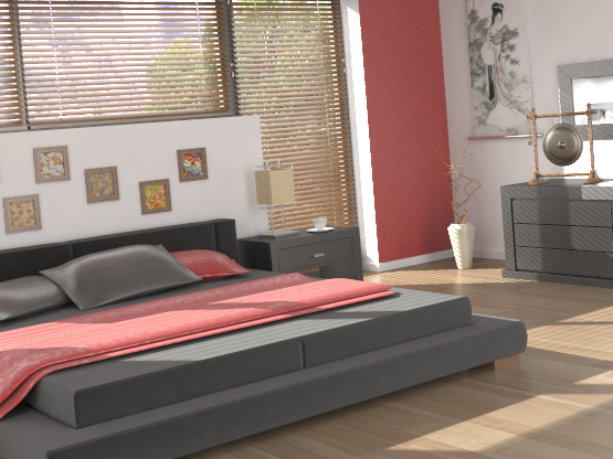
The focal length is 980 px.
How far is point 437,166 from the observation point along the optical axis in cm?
746

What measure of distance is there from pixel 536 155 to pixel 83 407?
3.98m

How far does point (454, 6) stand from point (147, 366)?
15.4ft

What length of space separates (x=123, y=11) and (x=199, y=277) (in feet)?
6.43

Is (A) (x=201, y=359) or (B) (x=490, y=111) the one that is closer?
(A) (x=201, y=359)

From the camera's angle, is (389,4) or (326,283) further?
(389,4)

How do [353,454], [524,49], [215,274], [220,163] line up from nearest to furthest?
[353,454] < [215,274] < [220,163] < [524,49]

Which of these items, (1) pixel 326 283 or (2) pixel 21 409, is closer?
(2) pixel 21 409

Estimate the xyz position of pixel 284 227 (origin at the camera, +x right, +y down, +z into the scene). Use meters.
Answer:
(-0.14, -0.01, 6.25)

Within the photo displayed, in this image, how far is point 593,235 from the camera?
19.3 feet

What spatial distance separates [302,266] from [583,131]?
211cm

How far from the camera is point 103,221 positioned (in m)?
5.73

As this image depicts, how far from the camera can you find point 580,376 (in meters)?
4.02

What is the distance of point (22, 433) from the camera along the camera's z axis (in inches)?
127

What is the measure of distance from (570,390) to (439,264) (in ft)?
11.3

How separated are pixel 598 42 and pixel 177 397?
4121 mm

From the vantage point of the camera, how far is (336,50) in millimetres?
7118

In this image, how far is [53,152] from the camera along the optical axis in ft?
18.1

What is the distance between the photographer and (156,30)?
6.20m

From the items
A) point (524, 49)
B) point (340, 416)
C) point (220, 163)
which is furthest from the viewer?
point (524, 49)

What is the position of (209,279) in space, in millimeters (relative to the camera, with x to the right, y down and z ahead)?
(-525, 270, 5315)

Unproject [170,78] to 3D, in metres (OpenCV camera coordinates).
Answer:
(-0.88, -0.97, 6.28)

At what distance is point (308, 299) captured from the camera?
4.27m
